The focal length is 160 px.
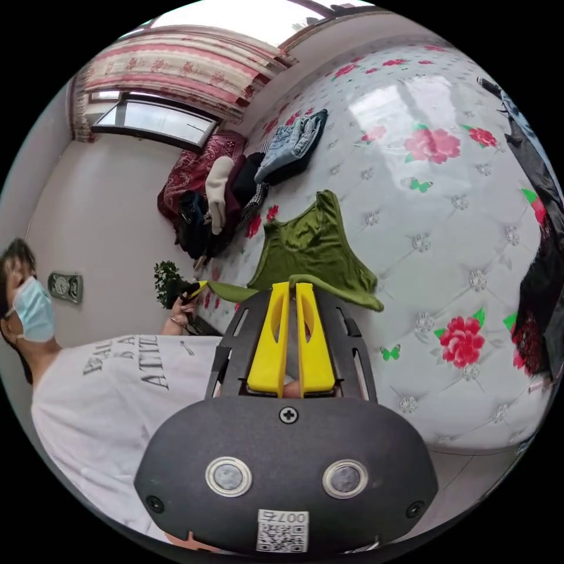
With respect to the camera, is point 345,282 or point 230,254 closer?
point 345,282

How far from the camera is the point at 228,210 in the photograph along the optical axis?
0.684 m

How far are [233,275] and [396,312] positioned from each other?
28.59 inches

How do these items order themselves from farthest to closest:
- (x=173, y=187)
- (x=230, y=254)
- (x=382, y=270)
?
(x=173, y=187), (x=230, y=254), (x=382, y=270)

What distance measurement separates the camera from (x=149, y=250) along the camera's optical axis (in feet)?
4.309

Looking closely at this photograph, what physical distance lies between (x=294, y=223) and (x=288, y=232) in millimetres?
34

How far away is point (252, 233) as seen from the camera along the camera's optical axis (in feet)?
2.373

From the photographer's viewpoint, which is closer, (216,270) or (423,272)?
(423,272)

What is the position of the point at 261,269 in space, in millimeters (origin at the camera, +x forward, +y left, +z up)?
(584, 74, 70)

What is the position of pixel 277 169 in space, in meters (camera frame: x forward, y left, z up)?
(0.531, 0.016, 0.451)

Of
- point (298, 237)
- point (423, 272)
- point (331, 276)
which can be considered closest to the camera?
point (423, 272)

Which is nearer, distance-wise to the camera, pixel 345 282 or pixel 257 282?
pixel 345 282

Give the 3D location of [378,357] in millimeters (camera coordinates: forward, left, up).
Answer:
(249, -170, -121)

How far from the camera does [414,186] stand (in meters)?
0.223

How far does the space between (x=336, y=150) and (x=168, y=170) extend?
190.2 centimetres

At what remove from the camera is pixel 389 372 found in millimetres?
226

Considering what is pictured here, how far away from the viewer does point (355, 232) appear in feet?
1.072

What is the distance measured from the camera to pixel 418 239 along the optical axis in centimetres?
22.1

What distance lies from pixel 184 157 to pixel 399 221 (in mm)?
1836

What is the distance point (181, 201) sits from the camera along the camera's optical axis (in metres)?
0.714

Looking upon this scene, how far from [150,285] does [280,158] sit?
5.313 ft

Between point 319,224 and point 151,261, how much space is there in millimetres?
1690

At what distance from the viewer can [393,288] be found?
0.821 ft
